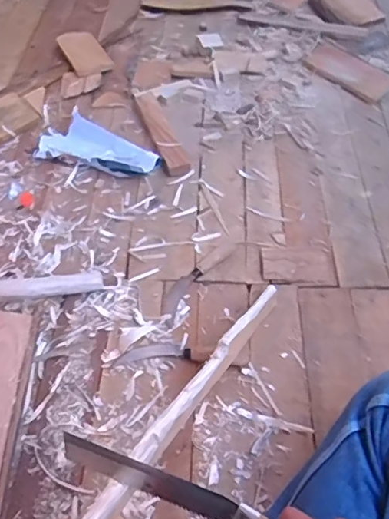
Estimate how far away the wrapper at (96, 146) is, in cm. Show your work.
Edges: (40, 136), (159, 160)
Real span ~ 25.7 cm
Apparent span = sqrt((159 - 40)**2 + (160 - 136)**2) = 121 px
Focal length ~ 510 px
Distance from the camera = focal length * real span / apparent span = 510 * 25.7 / 121 = 108.3 cm
